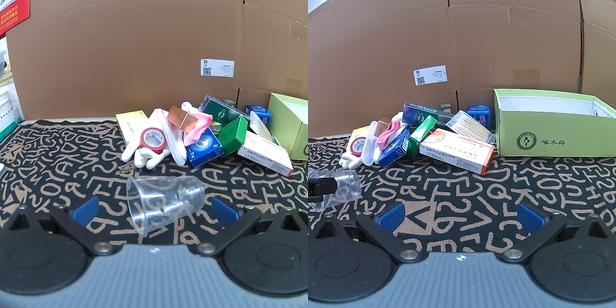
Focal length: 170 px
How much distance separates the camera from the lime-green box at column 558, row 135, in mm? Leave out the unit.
273

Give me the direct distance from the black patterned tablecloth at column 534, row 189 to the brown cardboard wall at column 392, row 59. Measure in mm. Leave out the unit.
422

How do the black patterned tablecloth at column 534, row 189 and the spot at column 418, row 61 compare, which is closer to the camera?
black patterned tablecloth at column 534, row 189

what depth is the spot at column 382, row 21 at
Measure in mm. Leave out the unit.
313

